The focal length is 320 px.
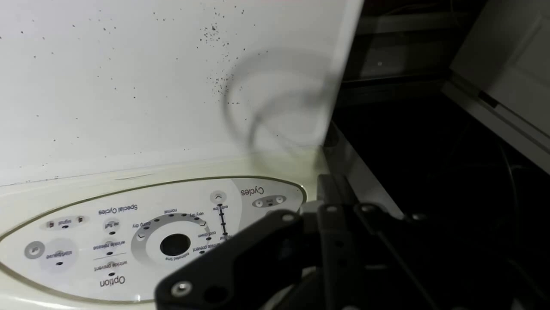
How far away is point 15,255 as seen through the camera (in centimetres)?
33.1

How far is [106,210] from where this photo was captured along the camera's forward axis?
0.370 metres

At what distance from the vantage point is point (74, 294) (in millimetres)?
333

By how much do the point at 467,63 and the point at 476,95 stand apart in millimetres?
144

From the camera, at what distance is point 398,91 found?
1.530 m

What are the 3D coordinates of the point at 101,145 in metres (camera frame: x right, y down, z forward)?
(-0.202, -0.013, 0.364)

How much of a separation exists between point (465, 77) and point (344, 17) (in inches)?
51.51

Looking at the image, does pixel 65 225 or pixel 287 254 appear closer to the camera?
pixel 287 254

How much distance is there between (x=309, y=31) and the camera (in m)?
0.355

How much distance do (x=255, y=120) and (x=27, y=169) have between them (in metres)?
0.266

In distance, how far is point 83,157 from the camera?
36.7 cm

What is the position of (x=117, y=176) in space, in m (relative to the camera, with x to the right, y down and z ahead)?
(-0.196, 0.025, 0.389)

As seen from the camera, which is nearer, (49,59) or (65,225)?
(49,59)

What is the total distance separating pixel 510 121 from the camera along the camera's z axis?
4.000 feet

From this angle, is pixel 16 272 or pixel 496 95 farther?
pixel 496 95

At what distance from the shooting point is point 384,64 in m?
1.479

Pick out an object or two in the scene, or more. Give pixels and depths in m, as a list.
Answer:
- panel (168,196): 0.394 m

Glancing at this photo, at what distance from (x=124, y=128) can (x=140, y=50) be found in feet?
0.313
